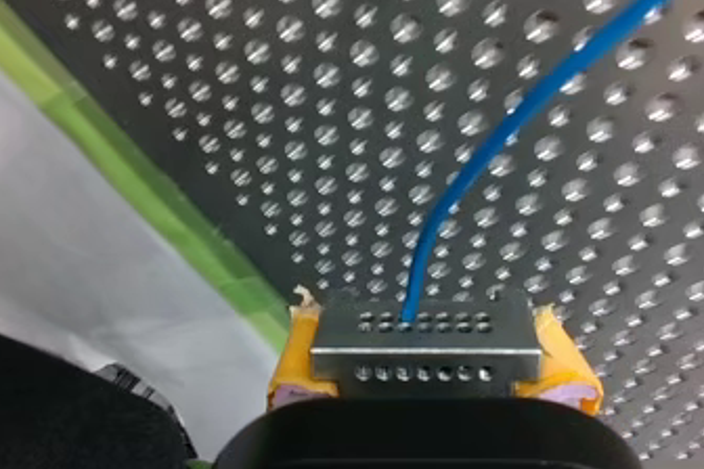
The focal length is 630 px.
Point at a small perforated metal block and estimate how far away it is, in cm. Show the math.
Location: (457, 354)
Endpoints: (313, 346), (537, 343)
Span in pixels = √((537 − 313)² + (346 − 343)²) = 224 px
Physical span ≈ 3.9 cm
Depth = focal length × physical span / span in pixels = 630 × 3.9 / 224 = 11.0 cm
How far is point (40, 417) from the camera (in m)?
0.566
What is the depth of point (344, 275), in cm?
31.5
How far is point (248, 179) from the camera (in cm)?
29.0
